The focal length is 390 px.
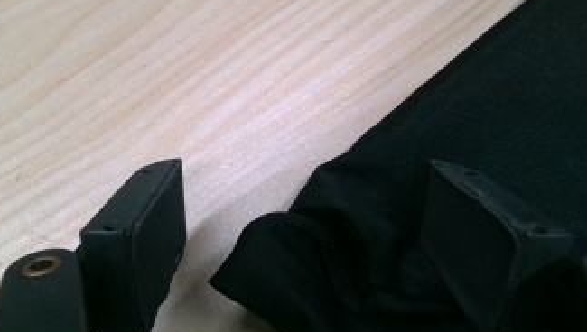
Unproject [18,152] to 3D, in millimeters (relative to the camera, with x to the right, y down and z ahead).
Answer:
(-88, -4, 119)

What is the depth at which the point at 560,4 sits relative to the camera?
151 millimetres

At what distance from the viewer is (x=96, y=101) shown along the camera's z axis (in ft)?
0.426

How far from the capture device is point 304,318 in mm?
83

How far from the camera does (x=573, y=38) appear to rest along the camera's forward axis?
142mm

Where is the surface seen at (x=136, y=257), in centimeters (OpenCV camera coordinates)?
(-2.7, 1.6, 6.6)

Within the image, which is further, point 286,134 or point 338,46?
point 338,46

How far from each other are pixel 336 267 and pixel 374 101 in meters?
0.062

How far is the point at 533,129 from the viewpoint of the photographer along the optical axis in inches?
4.76

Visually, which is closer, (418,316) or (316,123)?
(418,316)

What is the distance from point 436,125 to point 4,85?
14.5 centimetres

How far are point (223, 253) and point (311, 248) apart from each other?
1.05 inches

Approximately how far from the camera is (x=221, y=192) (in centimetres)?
11.5

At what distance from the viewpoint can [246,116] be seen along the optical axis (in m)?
0.128

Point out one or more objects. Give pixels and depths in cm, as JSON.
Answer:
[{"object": "cloth", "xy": [293, 249], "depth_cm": 9.0}]

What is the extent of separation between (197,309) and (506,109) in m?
0.108

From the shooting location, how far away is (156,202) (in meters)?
0.075

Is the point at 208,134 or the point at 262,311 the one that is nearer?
the point at 262,311
